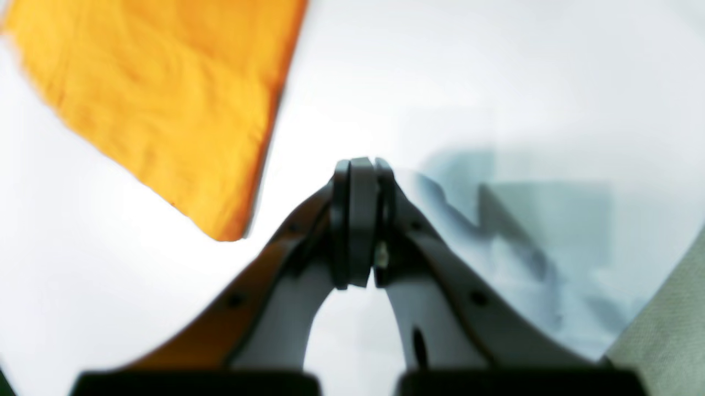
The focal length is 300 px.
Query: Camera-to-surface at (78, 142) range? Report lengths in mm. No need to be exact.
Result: 284
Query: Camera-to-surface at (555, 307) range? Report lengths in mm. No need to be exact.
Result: 151
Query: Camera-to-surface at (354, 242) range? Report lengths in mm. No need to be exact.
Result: 92
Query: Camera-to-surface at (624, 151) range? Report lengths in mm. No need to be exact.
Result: 129
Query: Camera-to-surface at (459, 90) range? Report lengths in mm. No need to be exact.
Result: 150
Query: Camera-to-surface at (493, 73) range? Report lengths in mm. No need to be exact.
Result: 143
